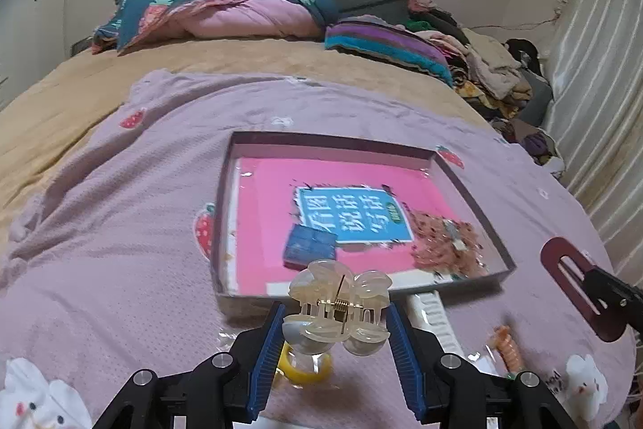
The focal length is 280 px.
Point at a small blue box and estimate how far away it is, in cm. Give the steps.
Location: (310, 247)
Edge pixels: (285, 244), (336, 256)
Span in pixels = √((336 - 285)² + (256 - 244)²) = 52 px
Real span ≈ 4.4 cm
Depth = focal length · real span / span in pixels = 280 · 4.4 / 52 = 23.7 cm
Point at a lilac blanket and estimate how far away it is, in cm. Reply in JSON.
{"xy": [112, 226], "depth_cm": 21.6}
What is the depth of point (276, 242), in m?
0.256
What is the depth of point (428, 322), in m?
0.200
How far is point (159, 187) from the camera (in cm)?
25.5
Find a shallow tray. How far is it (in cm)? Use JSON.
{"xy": [471, 205], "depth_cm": 33.6}
